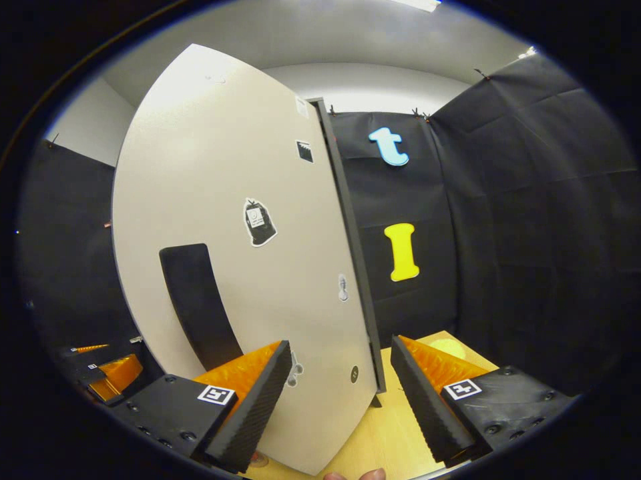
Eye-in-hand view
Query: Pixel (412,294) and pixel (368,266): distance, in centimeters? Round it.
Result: 26 centimeters
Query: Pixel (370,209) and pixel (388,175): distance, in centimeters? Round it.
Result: 19 centimeters
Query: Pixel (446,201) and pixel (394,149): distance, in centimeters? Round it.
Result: 35 centimeters
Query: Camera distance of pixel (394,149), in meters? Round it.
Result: 0.76 meters
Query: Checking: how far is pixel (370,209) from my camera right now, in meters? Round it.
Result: 0.80 meters
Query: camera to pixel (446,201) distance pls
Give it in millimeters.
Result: 772 millimeters
